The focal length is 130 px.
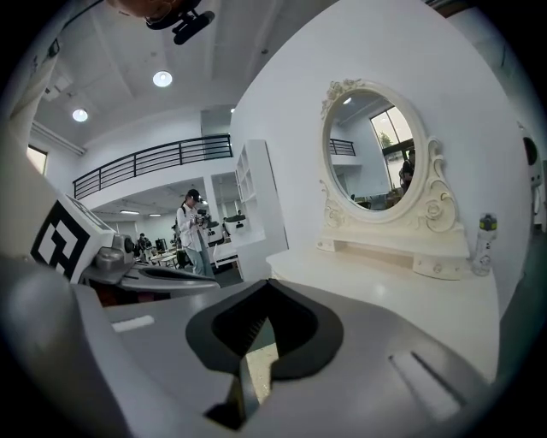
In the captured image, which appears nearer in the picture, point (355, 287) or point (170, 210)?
point (355, 287)

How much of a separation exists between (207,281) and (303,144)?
37.82 inches

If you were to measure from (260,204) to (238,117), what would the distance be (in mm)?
2206

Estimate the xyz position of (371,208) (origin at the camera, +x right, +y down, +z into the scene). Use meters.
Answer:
(0.467, -0.040, 0.521)

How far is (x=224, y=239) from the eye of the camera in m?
2.54

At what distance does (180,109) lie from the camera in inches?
107.82

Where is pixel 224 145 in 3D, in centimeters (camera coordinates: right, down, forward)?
(-142.1, -210.8, 343.5)

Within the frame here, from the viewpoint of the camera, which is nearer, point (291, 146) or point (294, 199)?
point (291, 146)

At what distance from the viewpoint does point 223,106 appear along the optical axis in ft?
10.57

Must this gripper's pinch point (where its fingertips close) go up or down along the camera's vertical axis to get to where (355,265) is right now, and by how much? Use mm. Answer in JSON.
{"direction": "down", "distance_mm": 149}

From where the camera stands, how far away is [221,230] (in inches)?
102.25

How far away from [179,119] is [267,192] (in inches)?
163.37

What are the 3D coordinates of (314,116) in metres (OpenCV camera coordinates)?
(0.264, -0.619, 0.662)

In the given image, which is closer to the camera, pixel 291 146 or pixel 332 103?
pixel 332 103

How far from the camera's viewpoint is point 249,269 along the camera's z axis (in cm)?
129.2

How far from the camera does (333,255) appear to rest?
0.61 meters

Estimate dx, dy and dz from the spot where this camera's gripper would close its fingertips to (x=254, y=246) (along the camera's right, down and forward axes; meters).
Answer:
(-0.180, 0.260, 1.213)

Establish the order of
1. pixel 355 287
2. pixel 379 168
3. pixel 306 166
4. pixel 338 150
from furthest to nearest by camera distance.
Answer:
pixel 306 166, pixel 338 150, pixel 379 168, pixel 355 287

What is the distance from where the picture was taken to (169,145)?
9.186ft

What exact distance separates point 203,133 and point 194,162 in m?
1.11

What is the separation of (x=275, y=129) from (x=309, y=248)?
3.678 ft

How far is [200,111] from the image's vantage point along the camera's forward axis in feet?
10.23

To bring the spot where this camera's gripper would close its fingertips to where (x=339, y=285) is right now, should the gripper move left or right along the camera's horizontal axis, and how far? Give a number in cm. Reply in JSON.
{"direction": "right", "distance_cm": 23.9}

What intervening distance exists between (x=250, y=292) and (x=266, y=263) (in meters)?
1.36

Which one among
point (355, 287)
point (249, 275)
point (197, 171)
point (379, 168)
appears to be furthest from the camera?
point (197, 171)

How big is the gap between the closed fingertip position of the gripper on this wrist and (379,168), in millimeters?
638

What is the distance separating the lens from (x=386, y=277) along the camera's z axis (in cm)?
32.2
